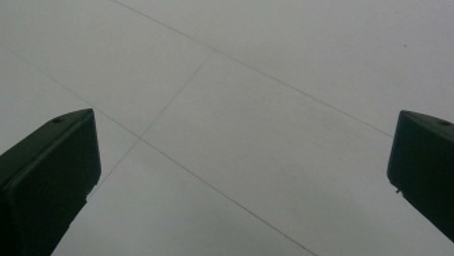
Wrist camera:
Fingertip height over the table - 8.5 centimeters
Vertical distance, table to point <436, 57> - 0.0 centimeters
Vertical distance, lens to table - 18.7 centimeters
